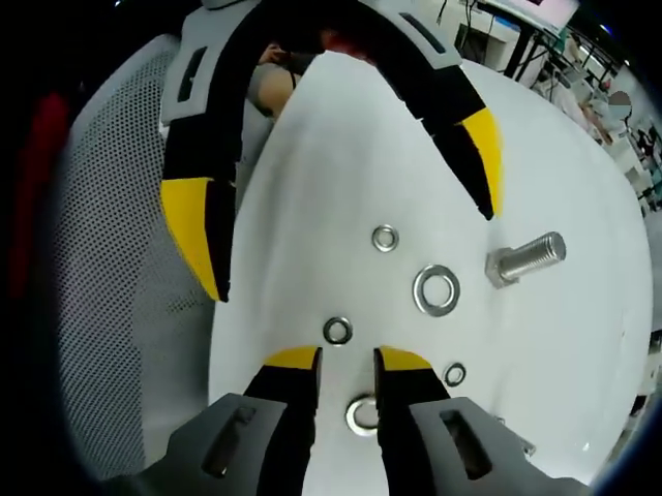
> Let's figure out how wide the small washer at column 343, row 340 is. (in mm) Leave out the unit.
19
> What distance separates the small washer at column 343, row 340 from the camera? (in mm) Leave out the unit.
136
